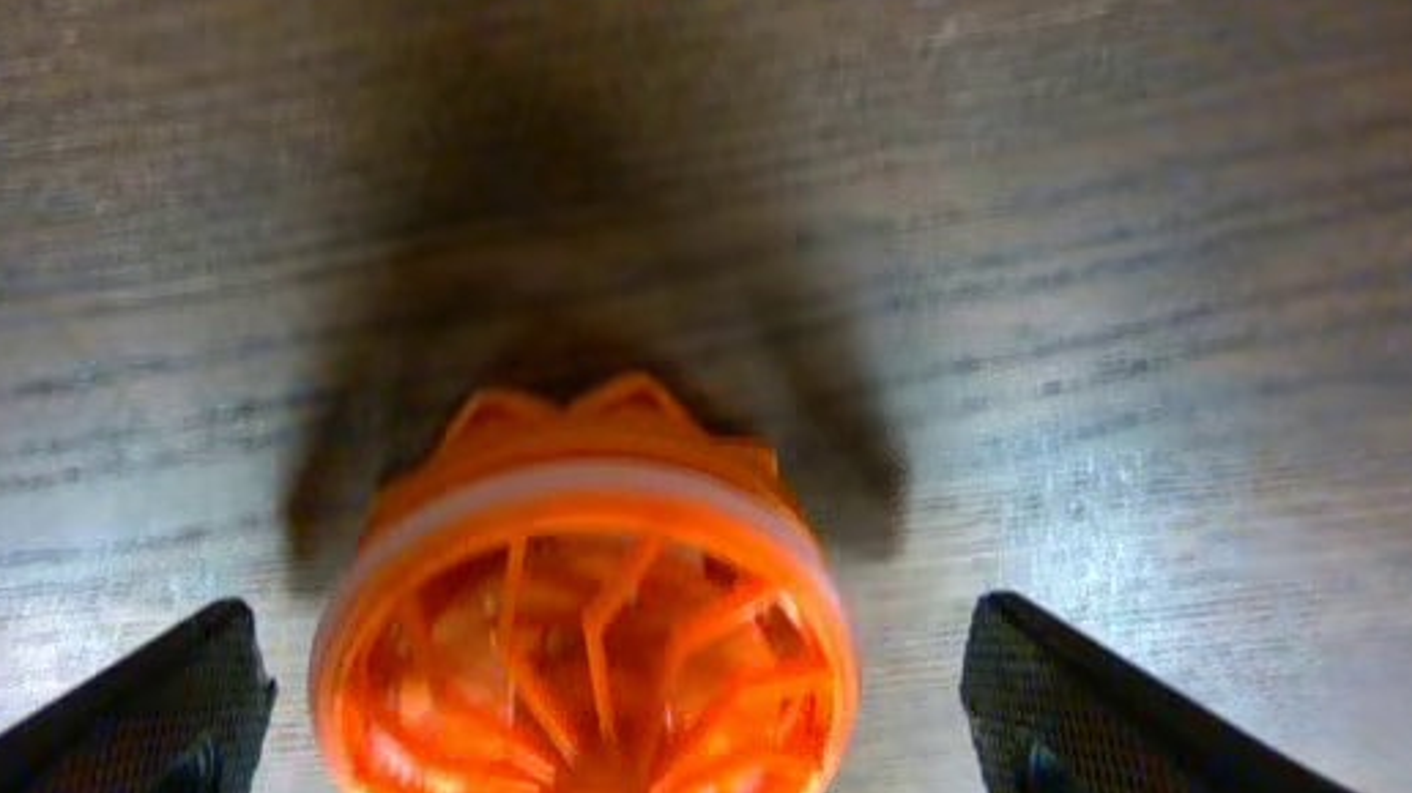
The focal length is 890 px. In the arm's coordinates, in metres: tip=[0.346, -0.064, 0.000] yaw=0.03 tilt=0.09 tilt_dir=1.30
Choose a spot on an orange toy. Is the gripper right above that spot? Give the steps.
Orange toy: pixel (586, 657)
Where the gripper would land: (616, 644)
Gap right in the picture: about -0.004 m
Gap up in the picture: about 0.013 m
Picture right, in the arm's axes = (cos(yaw), sin(yaw)) = (cos(0.03), sin(0.03)) = (1.000, 0.030)
Picture up, in the arm's axes = (-sin(yaw), cos(yaw)) = (-0.030, 1.000)
Move = gap right * picture right + gap up * picture up = -0.004 * (1.000, 0.030) + 0.013 * (-0.030, 1.000) = (-0.004, 0.013) m
Target = tip + move = (0.346, -0.064) + (-0.004, 0.013) = (0.342, -0.051) m
Distance to move = sqrt((-0.004)^2 + 0.013^2) = 0.014 m
Lined up (within 0.02 m)? 0.014 < 0.02, so yes
